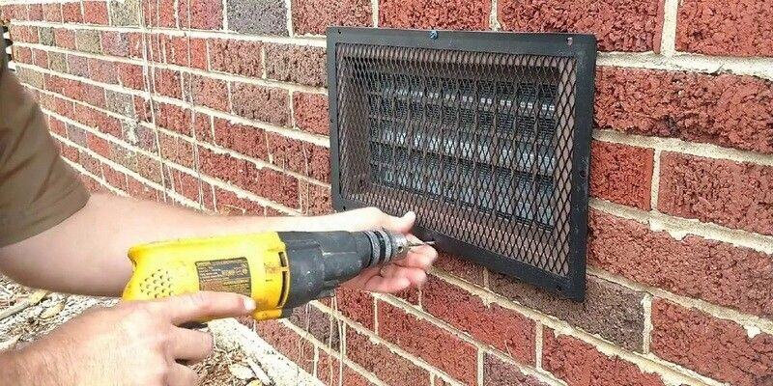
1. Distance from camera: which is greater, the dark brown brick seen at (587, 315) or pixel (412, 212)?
pixel (412, 212)
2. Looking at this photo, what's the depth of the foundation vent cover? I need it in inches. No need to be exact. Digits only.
45
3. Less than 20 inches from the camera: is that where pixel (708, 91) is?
no
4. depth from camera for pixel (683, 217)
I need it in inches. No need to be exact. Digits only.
37
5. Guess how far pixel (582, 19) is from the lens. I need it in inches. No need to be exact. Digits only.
39
